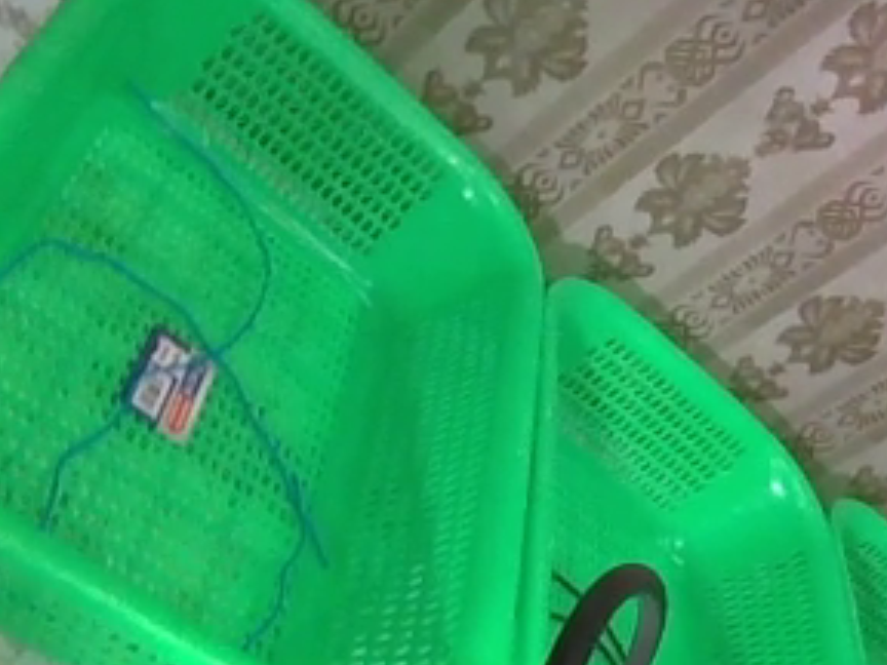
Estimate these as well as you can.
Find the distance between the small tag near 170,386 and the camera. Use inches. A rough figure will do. I'd say 21 inches.
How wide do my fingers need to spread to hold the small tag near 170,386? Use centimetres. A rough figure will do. Probably around 3 centimetres.
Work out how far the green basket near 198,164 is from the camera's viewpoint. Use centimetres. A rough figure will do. Its depth is about 63 centimetres.
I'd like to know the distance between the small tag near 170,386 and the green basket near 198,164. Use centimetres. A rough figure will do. I get 15 centimetres.
